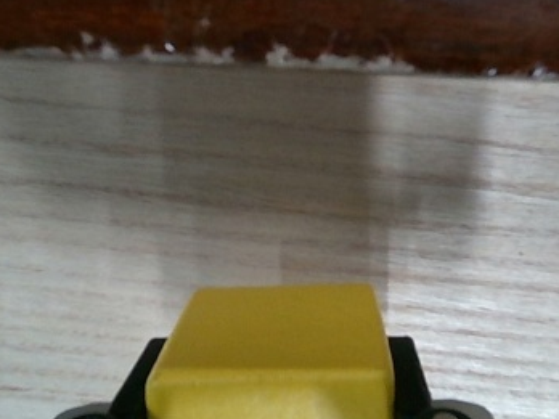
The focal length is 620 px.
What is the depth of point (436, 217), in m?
0.18
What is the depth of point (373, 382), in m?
0.12
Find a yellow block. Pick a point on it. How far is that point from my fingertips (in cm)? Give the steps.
Where the fingertips would meet: at (281, 366), depth ≈ 16.4 cm
Yellow block: at (270, 386), depth ≈ 11.9 cm
Forward = object depth - fingertip depth = 11.9 - 16.4 = -4.5 cm
Right of the fingertips ≈ 0.1 cm
Down from the fingertips ≈ -1.3 cm
Distance = √(forward² + right² + down²) = √((-4.5)² + 0.1² + (-1.3)²) = 4.7 cm
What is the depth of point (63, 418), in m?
0.12
